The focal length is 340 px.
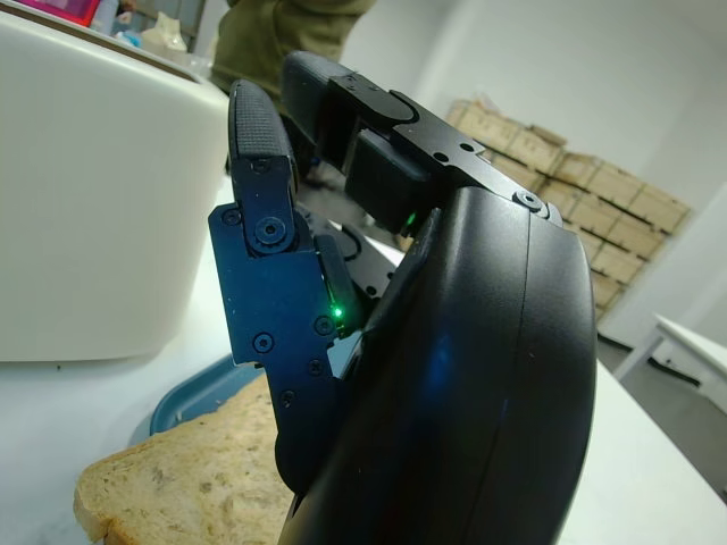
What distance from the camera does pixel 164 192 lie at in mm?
170

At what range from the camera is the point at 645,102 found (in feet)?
9.502

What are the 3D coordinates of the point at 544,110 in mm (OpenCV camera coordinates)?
(1714, -1414, 3052)

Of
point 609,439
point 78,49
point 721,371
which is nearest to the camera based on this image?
point 78,49

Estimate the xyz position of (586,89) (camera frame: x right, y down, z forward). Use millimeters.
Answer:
(2026, -1558, 2940)

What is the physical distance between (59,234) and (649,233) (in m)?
4.028

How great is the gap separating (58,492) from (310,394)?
0.510ft

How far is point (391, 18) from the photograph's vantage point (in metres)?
2.903

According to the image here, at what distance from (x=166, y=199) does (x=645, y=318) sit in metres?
4.290

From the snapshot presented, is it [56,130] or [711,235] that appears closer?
[56,130]

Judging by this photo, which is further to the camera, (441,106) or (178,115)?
(441,106)

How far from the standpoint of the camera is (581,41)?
110.39 inches

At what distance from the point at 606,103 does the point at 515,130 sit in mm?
779

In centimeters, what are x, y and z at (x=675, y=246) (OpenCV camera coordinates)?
(282.3, -18.9, 295.2)

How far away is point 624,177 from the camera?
113.42 inches

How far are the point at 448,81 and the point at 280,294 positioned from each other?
11.618 feet

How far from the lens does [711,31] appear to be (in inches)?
101.60

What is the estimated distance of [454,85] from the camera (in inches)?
120.92

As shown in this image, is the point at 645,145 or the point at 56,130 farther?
the point at 645,145

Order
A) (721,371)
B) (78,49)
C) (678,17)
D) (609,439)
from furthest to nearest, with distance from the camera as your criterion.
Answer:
(678,17) → (721,371) → (609,439) → (78,49)

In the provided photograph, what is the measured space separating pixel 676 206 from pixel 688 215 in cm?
12.6

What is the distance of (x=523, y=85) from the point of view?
9.837ft

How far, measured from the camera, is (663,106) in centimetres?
288.0
